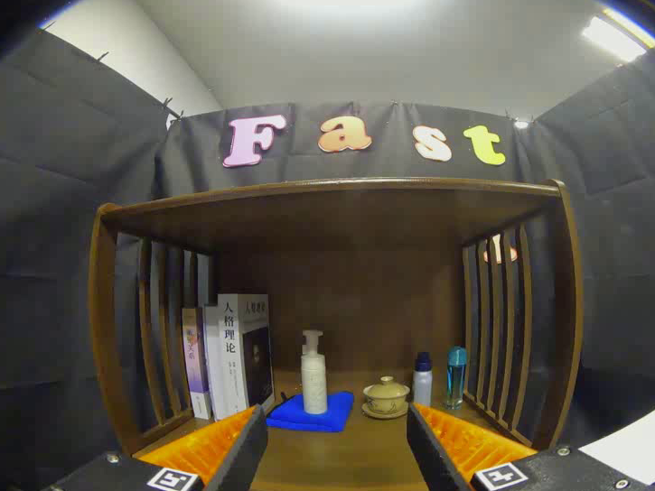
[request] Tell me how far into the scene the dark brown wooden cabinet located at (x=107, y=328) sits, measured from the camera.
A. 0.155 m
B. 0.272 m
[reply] B. 0.272 m
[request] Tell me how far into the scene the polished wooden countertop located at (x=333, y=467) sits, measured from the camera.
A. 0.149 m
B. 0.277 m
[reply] B. 0.277 m
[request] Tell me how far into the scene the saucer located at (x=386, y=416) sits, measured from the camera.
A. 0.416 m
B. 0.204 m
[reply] A. 0.416 m
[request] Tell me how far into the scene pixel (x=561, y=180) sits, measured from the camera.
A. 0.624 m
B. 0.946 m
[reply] B. 0.946 m
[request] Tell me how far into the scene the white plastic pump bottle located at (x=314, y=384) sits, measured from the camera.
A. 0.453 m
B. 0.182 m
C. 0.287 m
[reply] A. 0.453 m
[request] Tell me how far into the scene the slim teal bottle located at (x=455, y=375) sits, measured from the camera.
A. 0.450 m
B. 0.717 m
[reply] A. 0.450 m
